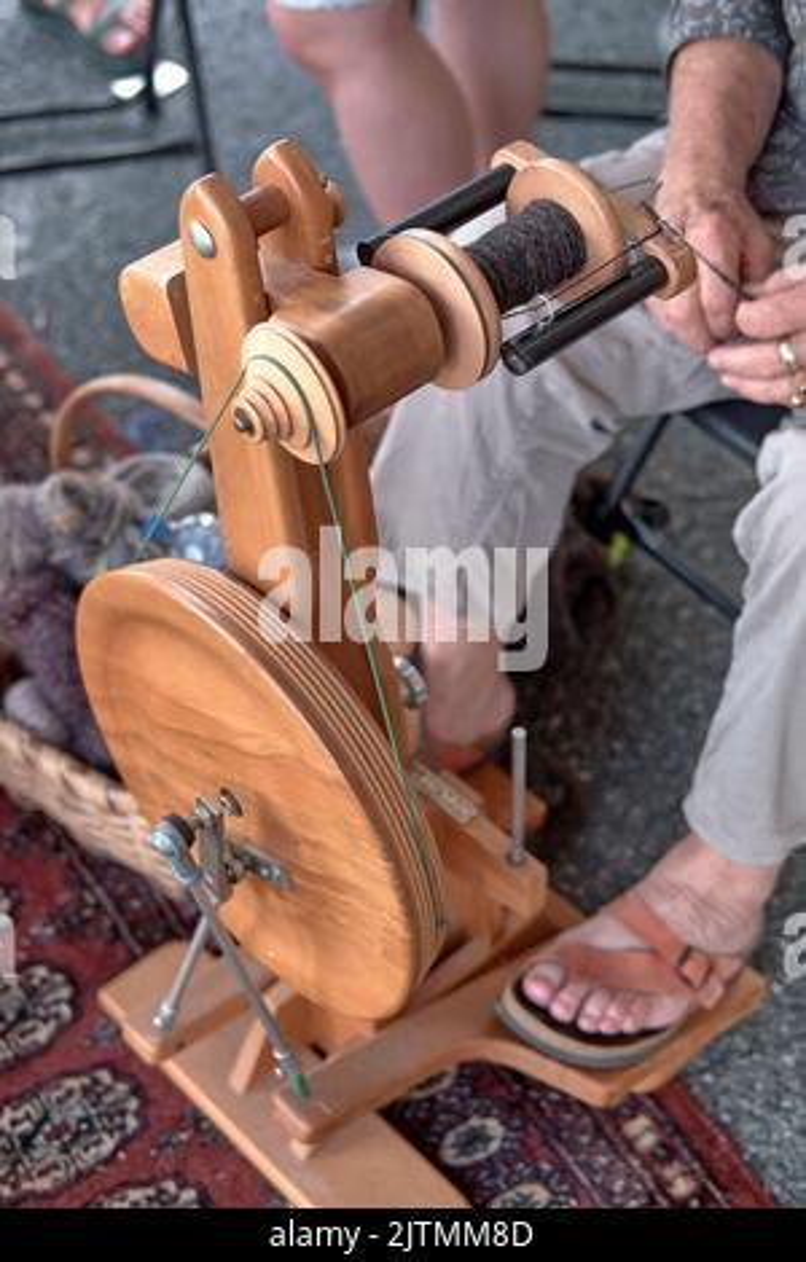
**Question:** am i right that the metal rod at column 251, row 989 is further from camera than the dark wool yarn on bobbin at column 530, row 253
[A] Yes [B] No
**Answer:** A

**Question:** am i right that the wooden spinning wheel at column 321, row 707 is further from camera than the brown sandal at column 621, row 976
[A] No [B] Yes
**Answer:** A

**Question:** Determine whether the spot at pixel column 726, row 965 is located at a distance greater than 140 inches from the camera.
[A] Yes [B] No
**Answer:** B

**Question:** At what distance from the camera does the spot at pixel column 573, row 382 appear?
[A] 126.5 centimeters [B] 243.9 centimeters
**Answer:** B

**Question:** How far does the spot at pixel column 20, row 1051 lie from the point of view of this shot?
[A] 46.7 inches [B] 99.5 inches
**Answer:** B

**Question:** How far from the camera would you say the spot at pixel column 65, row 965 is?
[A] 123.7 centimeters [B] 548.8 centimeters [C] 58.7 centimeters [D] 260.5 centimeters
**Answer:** D

